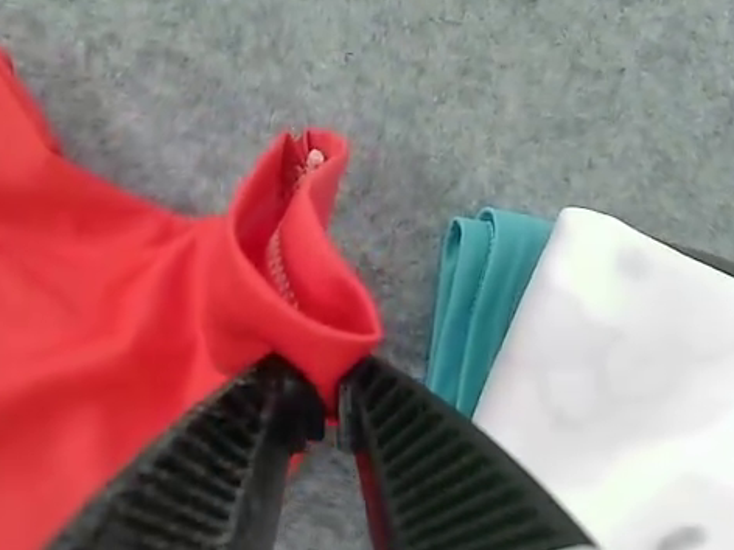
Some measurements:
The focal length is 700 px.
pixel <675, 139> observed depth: 271 millimetres
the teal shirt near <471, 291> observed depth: 229 millimetres
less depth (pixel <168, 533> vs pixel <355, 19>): pixel <168, 533>
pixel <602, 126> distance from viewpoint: 263 millimetres
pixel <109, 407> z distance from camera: 189 millimetres
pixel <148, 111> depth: 220 millimetres
